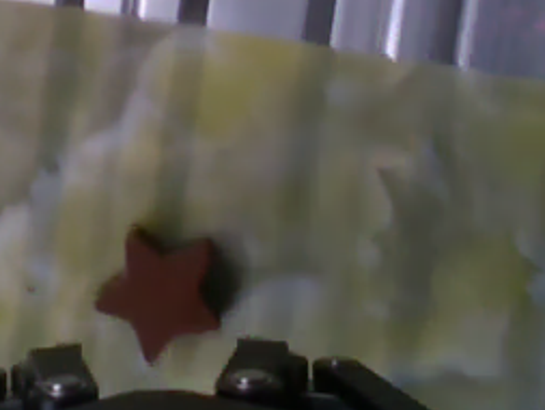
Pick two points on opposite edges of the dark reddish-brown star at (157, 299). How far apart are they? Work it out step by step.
Real size: about 3.5 cm
Endpoints: (154, 241), (160, 355)
Apparent size = sqrt((160 - 154)^2 + (355 - 241)^2) = 114 px
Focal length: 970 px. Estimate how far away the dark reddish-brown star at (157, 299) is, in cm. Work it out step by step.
Depth = focal length * real size / apparent size = 970 * 3.5 / 114 = 29.8 cm
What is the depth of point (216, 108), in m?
0.308
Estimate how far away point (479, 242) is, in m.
0.305
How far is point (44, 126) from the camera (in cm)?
31.2
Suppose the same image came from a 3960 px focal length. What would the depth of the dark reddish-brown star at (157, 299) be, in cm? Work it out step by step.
Depth = focal length * real size / apparent size = 3960 * 3.5 / 114 = 121.6 cm
